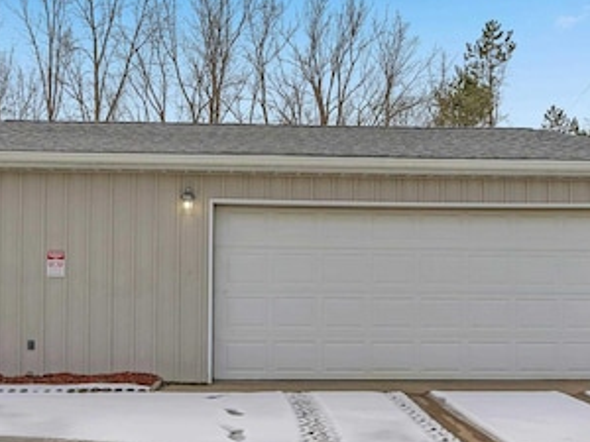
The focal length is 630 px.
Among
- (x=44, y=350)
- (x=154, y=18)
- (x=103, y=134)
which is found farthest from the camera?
(x=154, y=18)

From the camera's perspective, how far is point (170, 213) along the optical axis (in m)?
6.84

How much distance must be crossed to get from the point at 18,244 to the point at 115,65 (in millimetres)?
13109

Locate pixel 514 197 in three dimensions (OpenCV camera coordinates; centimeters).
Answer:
(246, -25, 728)

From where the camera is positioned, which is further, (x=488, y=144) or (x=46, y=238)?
(x=488, y=144)

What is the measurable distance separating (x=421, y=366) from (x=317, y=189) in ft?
7.63

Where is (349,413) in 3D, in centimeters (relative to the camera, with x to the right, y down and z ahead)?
(46, 167, 536)

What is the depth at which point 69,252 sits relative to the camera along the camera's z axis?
6.68 m

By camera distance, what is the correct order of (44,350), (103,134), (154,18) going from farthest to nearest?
1. (154,18)
2. (103,134)
3. (44,350)

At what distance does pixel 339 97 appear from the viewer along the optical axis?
18873 mm

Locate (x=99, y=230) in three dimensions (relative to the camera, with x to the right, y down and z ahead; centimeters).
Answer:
(-213, 11, 673)

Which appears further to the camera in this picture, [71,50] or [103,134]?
[71,50]

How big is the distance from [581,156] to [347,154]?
2646 millimetres

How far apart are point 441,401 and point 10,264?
4.66 m

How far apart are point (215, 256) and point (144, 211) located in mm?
919

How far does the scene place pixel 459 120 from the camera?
66.5 feet

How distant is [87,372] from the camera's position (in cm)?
663

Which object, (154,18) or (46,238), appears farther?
(154,18)

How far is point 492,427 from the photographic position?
4.96 metres

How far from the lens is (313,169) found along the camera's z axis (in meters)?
6.97

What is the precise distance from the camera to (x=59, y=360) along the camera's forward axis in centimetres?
661

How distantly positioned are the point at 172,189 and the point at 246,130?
239cm

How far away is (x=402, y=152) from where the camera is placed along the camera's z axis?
7.45 m
